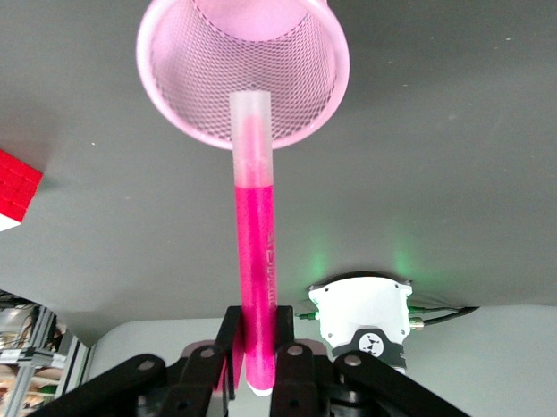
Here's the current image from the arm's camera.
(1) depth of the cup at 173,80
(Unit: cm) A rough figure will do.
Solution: The cup at 173,80 sits about 17 cm away.
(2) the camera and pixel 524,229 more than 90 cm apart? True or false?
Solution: False
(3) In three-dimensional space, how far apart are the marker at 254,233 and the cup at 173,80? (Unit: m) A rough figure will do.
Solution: About 0.09 m apart.
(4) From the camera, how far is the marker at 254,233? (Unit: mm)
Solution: It's roughly 139 mm from the lens.
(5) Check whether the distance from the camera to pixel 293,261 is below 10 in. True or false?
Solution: False
